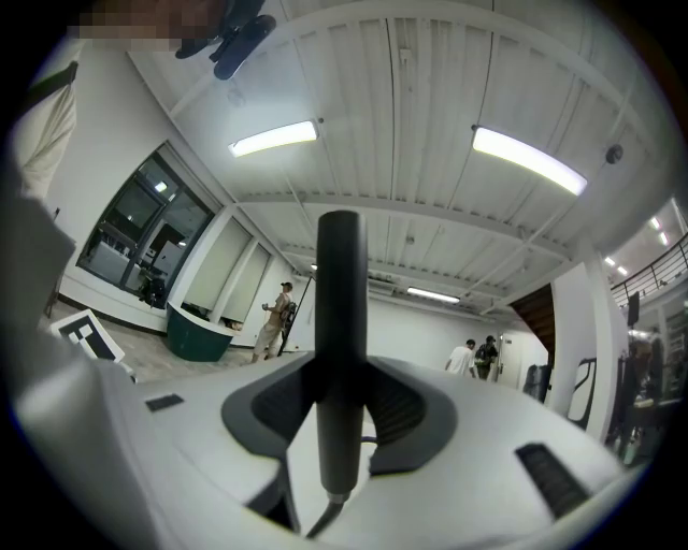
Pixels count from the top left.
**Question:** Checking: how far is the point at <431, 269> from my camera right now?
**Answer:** 314.0 cm

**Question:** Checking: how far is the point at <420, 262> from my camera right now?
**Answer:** 307.9 cm

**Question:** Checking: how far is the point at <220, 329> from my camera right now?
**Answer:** 243.1 cm

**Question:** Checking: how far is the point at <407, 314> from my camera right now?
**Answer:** 451.4 cm

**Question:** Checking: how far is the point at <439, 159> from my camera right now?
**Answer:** 129.9 cm

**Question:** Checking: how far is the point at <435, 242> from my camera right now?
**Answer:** 240.8 cm

